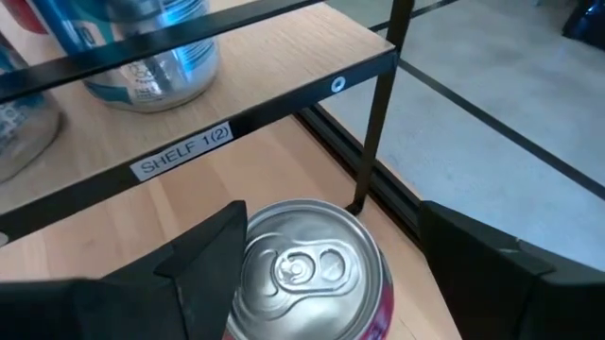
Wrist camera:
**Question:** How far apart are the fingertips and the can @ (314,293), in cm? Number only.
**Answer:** 2.6

